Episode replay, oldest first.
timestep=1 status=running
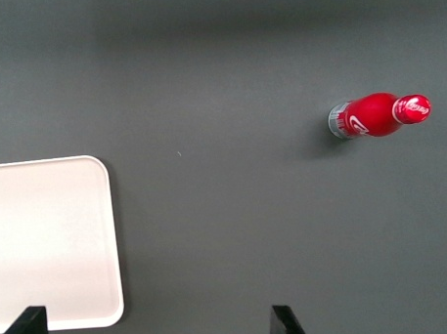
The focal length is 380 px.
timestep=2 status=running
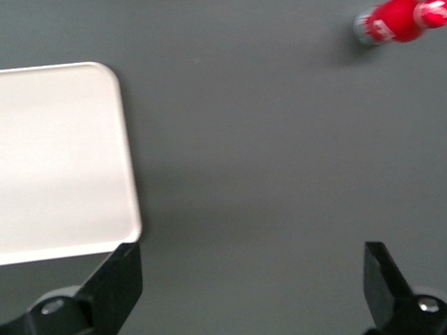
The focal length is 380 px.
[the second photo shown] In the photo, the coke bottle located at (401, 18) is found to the right of the gripper.
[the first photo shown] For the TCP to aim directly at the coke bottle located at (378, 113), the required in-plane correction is 22.5 centimetres to the right and 9.6 centimetres up.
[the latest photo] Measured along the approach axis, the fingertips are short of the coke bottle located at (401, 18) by 26.6 centimetres.
